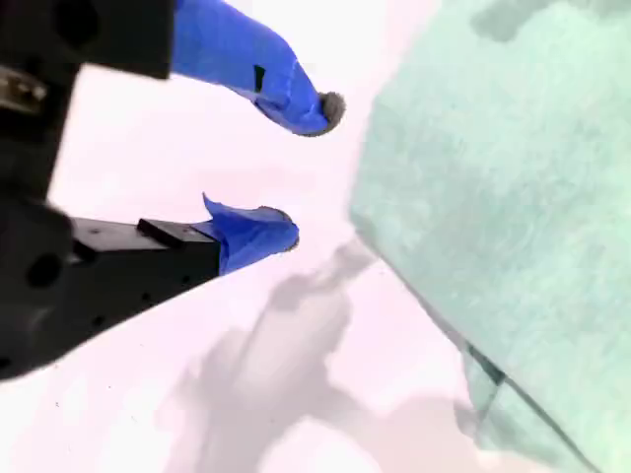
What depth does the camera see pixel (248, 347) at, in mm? 220 millimetres
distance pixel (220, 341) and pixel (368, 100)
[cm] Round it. 16 centimetres
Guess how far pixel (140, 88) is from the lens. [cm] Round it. 34 centimetres
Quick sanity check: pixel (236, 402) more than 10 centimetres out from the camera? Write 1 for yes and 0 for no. 1
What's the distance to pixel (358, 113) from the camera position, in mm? 226 millimetres
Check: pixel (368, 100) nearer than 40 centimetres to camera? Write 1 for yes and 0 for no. 1
